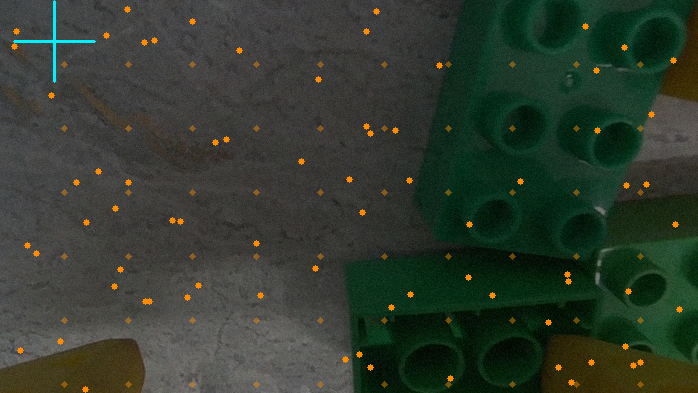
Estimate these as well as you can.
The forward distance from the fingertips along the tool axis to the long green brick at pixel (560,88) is 5 millimetres.
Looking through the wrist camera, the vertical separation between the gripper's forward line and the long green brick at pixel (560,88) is 55 millimetres up.
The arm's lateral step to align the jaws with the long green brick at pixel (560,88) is 36 millimetres to the right.
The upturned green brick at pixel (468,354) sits 28 millimetres from the gripper's fingertips.
